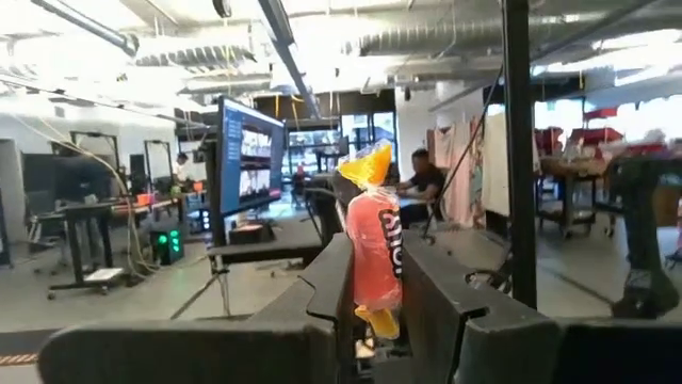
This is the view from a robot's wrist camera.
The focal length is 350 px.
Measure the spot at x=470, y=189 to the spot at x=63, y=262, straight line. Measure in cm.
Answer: ~638.1 cm
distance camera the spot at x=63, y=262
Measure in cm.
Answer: ~512.3 cm
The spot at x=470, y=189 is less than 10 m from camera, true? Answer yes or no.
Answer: yes
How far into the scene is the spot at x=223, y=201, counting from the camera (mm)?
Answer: ~1259 mm
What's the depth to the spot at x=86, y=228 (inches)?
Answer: ~167.7 in
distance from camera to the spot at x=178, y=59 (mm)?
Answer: ~4693 mm
